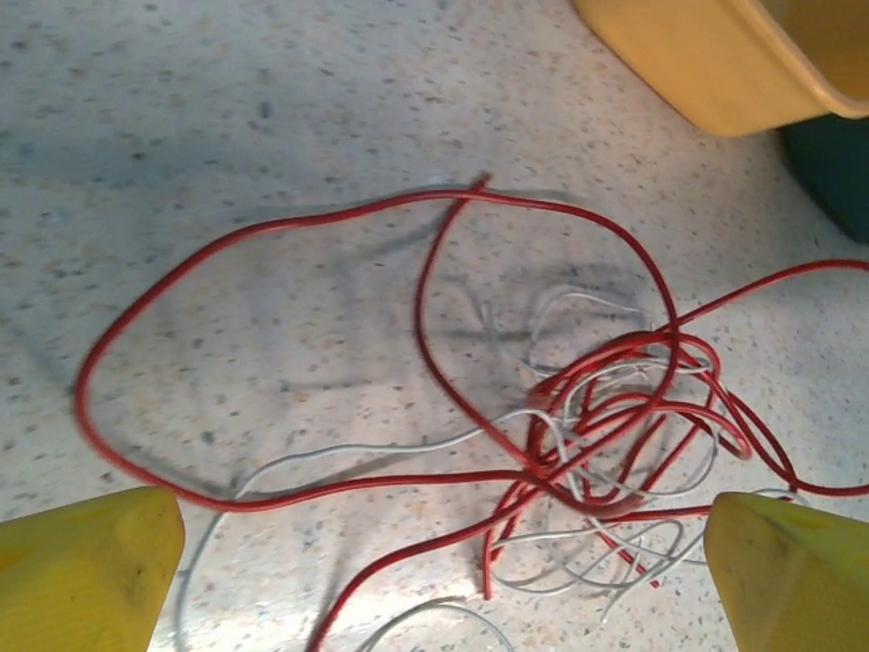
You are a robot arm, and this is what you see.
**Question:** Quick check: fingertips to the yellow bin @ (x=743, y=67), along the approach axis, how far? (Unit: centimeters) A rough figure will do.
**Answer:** 17 cm

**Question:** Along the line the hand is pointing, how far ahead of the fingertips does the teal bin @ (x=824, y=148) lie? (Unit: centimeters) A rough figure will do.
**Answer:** 22 cm

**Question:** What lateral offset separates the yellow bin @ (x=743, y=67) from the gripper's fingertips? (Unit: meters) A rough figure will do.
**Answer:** right 0.12 m

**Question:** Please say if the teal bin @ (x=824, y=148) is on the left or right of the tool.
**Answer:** right

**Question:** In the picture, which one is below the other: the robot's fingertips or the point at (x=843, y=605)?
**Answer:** the point at (x=843, y=605)

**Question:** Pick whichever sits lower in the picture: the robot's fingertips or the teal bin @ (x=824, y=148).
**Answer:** the robot's fingertips

